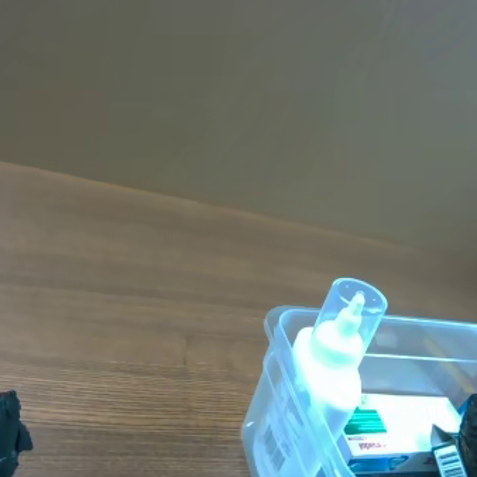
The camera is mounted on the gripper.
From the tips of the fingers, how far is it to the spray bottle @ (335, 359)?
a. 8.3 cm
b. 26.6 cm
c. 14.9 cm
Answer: c.
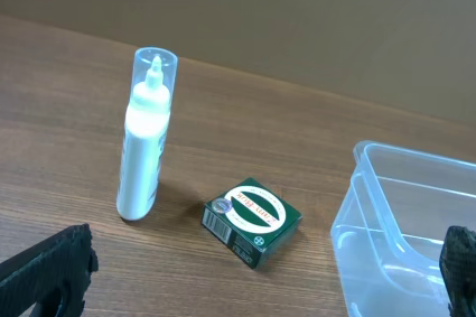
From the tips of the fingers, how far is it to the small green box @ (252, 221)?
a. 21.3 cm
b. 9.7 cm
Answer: a.
